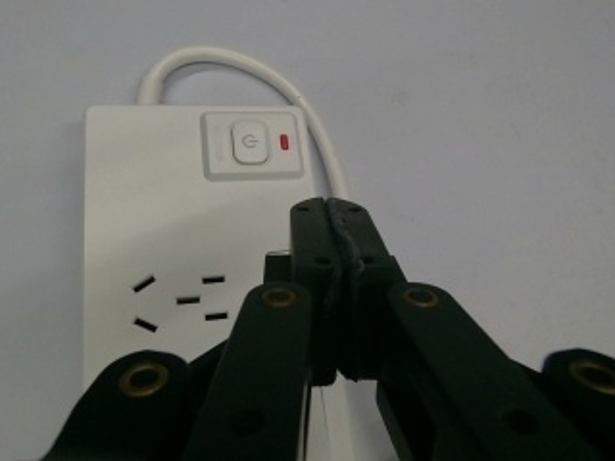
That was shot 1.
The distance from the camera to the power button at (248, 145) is 162 millimeters.
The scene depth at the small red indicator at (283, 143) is 167 millimeters.
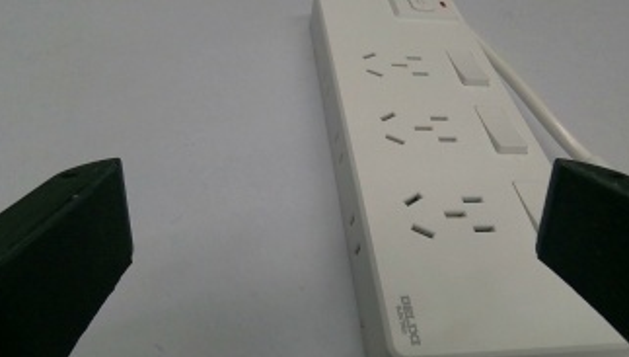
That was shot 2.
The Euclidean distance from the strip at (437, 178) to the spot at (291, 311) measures 75 millimeters.
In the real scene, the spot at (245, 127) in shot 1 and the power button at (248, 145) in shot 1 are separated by 8 millimeters, point to point.
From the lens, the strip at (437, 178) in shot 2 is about 166 millimeters away.
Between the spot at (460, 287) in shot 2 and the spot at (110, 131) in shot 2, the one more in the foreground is the spot at (460, 287) in shot 2.
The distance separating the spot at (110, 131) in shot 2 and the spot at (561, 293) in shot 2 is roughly 194 millimeters.
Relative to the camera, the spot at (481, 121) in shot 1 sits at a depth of 226 millimeters.
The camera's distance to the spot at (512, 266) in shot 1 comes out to 205 millimeters.
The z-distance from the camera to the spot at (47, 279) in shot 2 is 66 millimeters.
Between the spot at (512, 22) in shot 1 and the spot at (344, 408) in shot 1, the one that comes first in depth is the spot at (344, 408) in shot 1.
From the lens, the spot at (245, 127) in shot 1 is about 164 millimeters away.
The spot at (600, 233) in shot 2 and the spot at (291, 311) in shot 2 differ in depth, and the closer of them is the spot at (600, 233) in shot 2.
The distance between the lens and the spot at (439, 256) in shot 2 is 144 millimeters.
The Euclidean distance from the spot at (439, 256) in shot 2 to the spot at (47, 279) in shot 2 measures 115 millimeters.
